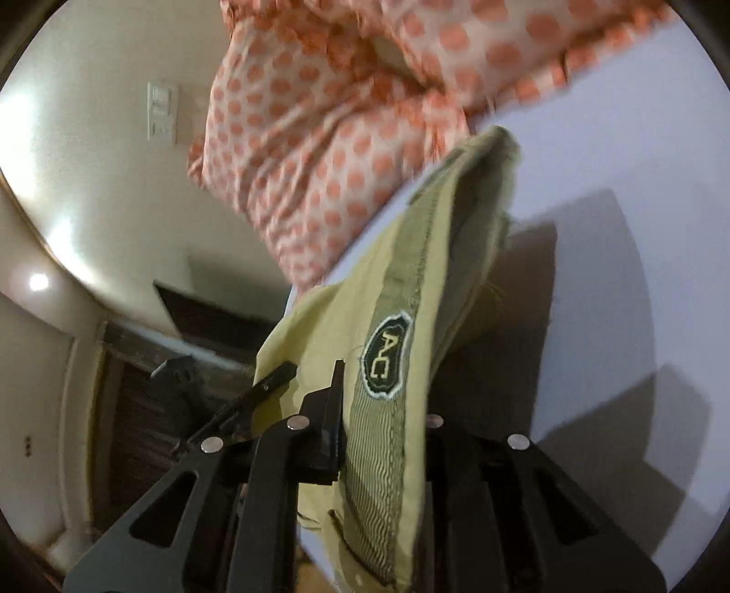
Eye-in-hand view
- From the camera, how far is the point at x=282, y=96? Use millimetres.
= 314
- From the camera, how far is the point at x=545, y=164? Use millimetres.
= 139
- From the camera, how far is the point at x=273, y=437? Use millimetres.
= 70
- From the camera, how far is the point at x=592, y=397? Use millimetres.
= 82
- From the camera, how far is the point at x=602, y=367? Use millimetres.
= 82
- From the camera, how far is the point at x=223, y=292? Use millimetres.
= 1219
